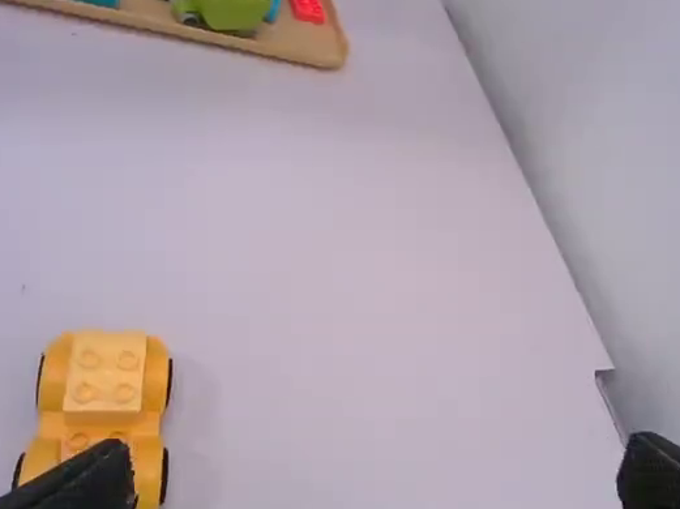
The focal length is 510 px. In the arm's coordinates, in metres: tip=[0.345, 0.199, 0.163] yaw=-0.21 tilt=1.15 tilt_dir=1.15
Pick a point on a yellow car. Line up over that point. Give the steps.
Yellow car: at (103, 388)
Going straight down, the gripper lands: below the picture
Offset right in the picture ≈ -0.065 m
Offset up in the picture ≈ 0.071 m
Picture right, in the arm's axes = (cos(yaw), sin(yaw)) = (cos(-0.21), sin(-0.21)) = (0.978, -0.208)
Picture up, in the arm's axes = (-sin(yaw), cos(yaw)) = (0.208, 0.978)
Move = offset right * picture right + offset up * picture up = -0.065 * (0.978, -0.208) + 0.071 * (0.208, 0.978) = (-0.049, 0.083) m
Target = tip + move = (0.345, 0.199) + (-0.049, 0.083) = (0.296, 0.282) m
Length of the move = sqrt((-0.049)^2 + 0.083^2) = 0.096 m
Lined up before moving (within 0.02 m)? 0.096 >= 0.02, so no
